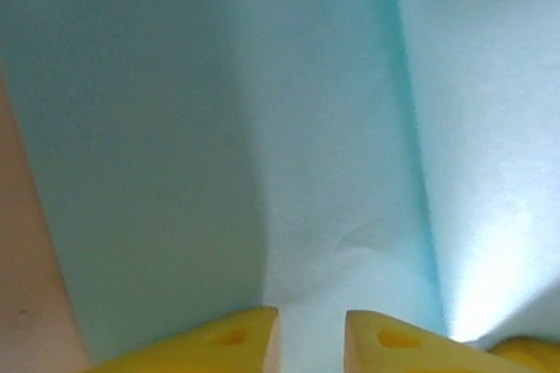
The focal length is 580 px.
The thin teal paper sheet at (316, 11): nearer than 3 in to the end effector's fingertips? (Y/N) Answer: Y
